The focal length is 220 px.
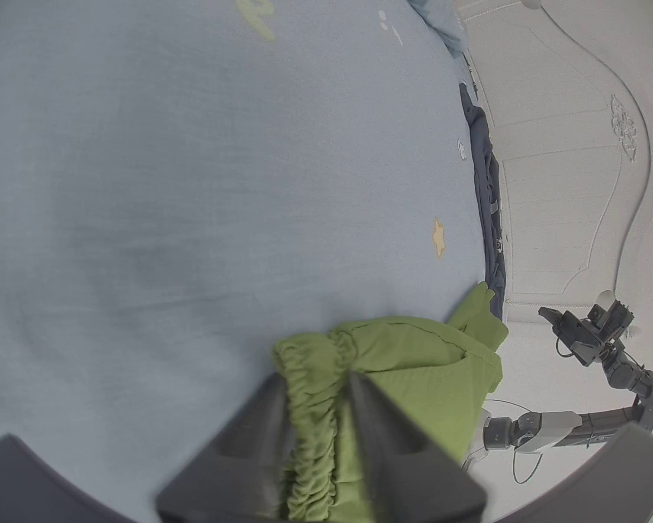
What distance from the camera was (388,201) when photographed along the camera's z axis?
141 mm

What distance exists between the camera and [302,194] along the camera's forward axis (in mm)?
93

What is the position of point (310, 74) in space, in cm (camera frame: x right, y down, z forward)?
(-0.7, -9.7, 9.5)

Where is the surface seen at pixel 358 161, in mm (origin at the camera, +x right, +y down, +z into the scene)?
(18, -56, 119)

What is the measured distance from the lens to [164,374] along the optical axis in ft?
0.179

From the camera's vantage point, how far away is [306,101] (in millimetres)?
93

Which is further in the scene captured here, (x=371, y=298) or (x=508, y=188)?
(x=508, y=188)

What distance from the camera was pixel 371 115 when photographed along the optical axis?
0.131m

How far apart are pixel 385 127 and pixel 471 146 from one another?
40.1 cm

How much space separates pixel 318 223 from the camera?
0.099 metres

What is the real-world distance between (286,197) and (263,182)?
1.1 centimetres

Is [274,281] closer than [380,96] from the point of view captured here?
Yes

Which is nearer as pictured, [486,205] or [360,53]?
[360,53]

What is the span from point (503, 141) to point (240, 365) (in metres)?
1.014

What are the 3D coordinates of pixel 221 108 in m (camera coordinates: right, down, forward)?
(-0.037, -0.055, 0.066)

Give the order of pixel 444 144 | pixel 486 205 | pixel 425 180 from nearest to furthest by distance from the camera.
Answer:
pixel 425 180 → pixel 444 144 → pixel 486 205

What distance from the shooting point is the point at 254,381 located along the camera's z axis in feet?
0.248

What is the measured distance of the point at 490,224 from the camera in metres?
0.450

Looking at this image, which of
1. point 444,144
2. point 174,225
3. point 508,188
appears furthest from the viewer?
point 508,188

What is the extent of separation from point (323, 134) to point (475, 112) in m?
0.515

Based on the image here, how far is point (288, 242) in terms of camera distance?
88 mm

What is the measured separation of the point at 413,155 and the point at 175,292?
0.194 m

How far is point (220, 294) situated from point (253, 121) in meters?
0.065
